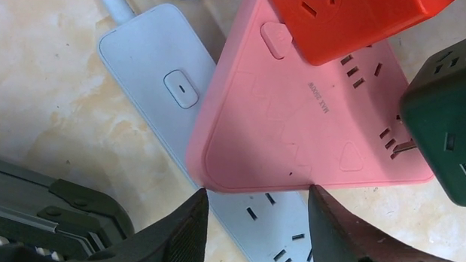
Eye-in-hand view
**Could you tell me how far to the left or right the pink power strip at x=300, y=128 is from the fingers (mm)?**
About 18 millimetres right.

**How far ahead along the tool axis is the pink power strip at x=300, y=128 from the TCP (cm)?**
2 centimetres forward.

